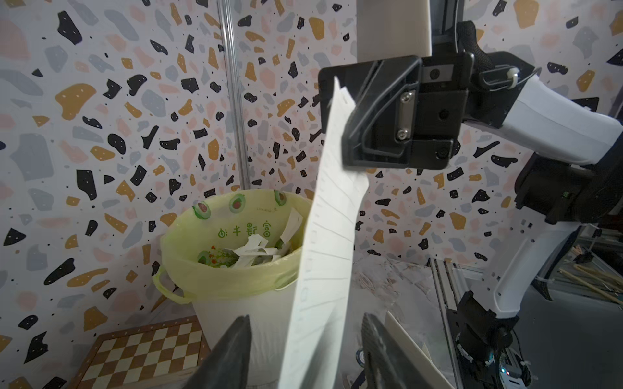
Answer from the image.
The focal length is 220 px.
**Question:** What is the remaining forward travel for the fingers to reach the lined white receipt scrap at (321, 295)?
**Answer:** about 0.8 cm

